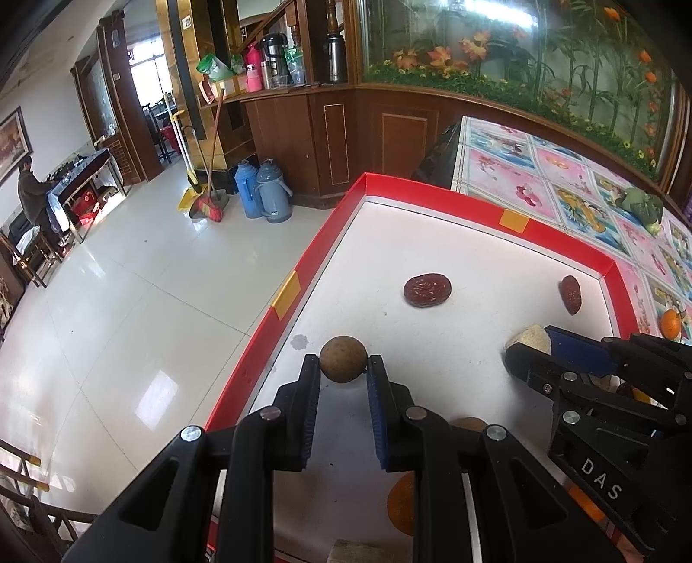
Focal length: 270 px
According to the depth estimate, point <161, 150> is 260.7 centimeters from the camera.
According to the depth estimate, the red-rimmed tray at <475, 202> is 19.2 centimeters from the camera.
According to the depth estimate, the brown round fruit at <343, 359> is 11.2 centimeters from the camera.
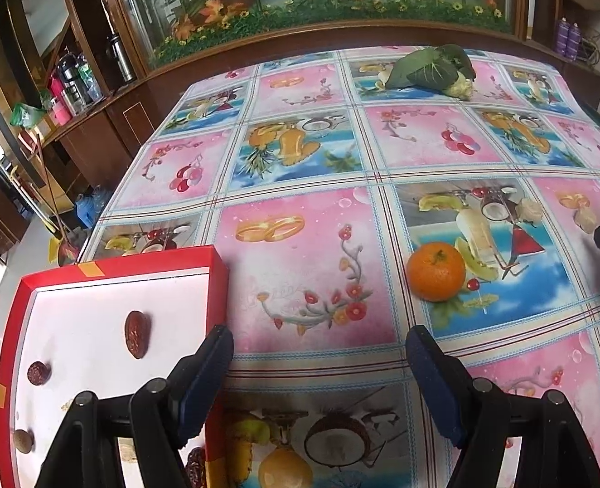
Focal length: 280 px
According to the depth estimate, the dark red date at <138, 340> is 15.5 centimeters from the camera.
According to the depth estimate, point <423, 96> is 31.6 centimeters from the camera.
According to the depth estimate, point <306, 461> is 11.3 centimeters from the camera.
